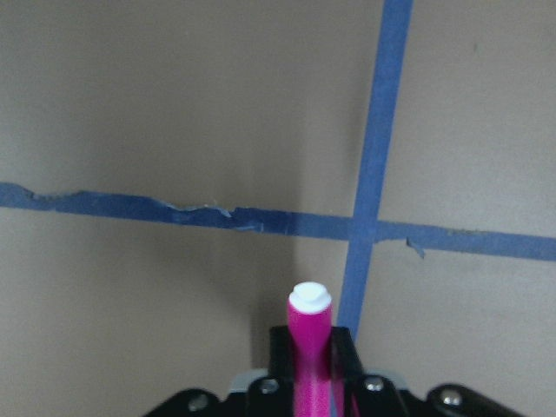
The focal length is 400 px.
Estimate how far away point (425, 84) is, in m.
0.143
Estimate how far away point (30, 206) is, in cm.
15.6
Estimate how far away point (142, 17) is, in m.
0.136
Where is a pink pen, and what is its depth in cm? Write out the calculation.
Location: (309, 321)
Edges: (294, 349), (329, 349)
Apparent size = 329 − 294 = 35 px
Physical size ≈ 1.3 cm
Distance = focal length × physical size / apparent size = 400 × 1.3 / 35 = 14.9 cm
